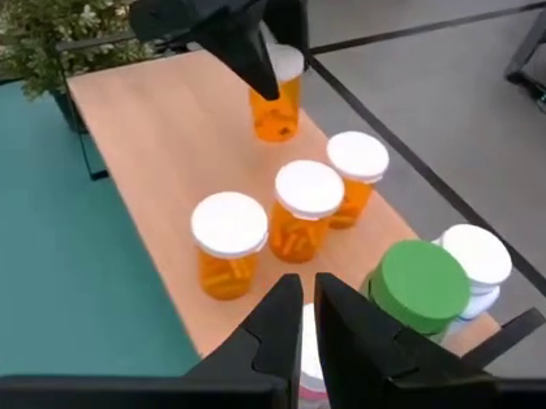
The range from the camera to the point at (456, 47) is 264.6 cm.
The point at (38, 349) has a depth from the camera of 38.4 cm.
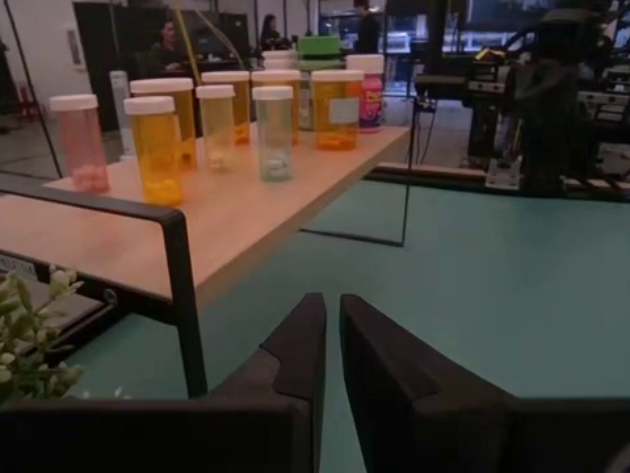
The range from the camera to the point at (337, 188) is 29.1 cm.
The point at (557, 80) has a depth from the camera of 48.8 cm.
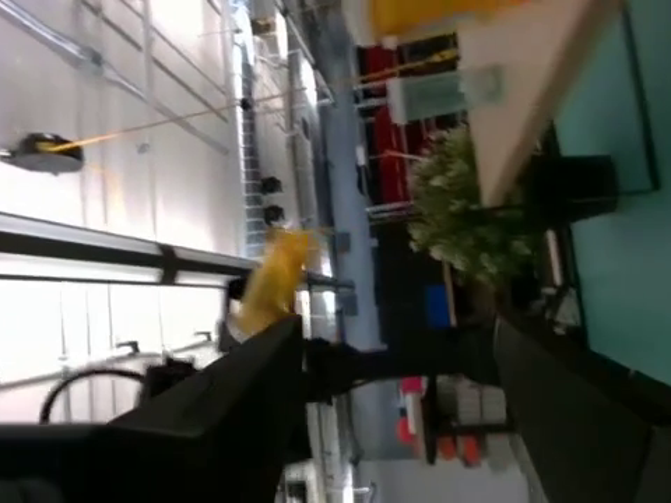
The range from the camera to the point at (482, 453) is 242.0 cm.
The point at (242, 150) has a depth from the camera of 437.7 cm.
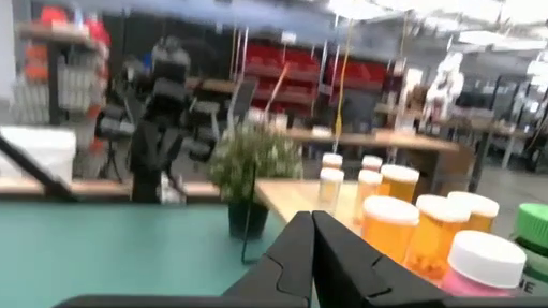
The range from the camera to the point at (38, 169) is 64.1 cm.
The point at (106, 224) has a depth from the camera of 62.0 cm.
